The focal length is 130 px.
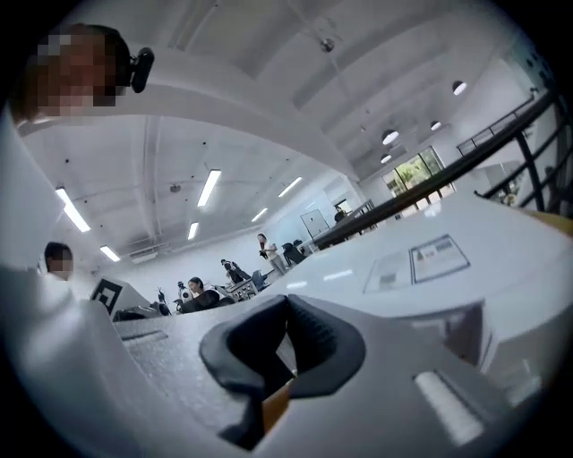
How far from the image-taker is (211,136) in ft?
7.047

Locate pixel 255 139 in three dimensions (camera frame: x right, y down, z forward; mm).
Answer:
(-723, -2028, 2761)

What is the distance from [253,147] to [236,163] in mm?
599

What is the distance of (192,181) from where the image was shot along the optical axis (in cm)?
281.3

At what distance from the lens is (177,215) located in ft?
11.384

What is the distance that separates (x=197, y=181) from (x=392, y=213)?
3.772 m

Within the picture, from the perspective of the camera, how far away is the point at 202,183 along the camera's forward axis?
308.6 centimetres

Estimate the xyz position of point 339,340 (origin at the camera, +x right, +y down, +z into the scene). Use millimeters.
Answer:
(26, 56, 52)

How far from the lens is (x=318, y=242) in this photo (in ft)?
2.889

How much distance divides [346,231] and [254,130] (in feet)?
4.061

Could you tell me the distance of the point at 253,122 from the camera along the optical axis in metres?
1.054

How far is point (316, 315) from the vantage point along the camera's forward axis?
0.245ft

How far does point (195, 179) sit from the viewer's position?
9.290 ft

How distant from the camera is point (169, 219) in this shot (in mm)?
3402

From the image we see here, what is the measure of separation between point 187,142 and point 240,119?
75.23 inches

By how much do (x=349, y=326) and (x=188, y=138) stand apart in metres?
3.113

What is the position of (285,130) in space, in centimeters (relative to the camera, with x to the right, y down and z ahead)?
(-2.0, -112.4, 135.9)
